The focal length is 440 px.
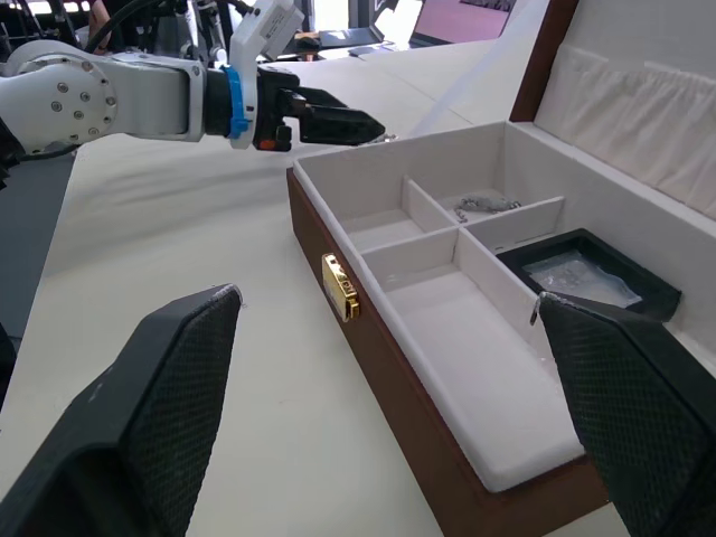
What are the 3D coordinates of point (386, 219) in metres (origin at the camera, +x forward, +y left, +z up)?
(0.308, -0.021, 0.033)

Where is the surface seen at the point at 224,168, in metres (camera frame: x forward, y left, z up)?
(0.392, 0.120, 0.089)

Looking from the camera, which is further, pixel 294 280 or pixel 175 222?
pixel 175 222

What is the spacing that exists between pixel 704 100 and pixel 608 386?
22.1 cm

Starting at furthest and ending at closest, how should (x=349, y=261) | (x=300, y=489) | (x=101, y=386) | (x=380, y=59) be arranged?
(x=380, y=59), (x=349, y=261), (x=300, y=489), (x=101, y=386)

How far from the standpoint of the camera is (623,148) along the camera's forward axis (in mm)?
259

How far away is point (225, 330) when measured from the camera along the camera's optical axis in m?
0.091

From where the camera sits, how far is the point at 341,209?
301mm

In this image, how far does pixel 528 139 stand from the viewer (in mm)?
297

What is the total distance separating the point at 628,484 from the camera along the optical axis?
7.2 cm

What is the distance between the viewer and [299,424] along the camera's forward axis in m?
0.193

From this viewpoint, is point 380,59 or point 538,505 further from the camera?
point 380,59

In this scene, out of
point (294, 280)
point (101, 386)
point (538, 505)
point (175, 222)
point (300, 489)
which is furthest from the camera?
point (175, 222)

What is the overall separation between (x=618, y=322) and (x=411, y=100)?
19.52 inches

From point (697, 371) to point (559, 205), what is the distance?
9.15 inches

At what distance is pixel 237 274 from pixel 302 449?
129 millimetres

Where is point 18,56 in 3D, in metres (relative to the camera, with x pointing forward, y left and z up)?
(0.275, 0.216, 0.135)

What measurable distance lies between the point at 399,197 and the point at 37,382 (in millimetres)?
239

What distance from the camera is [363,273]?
18.9cm

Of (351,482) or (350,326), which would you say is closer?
(351,482)

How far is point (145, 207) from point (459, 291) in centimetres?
25.3

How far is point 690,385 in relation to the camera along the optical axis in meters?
0.062

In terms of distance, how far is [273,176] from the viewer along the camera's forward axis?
378mm
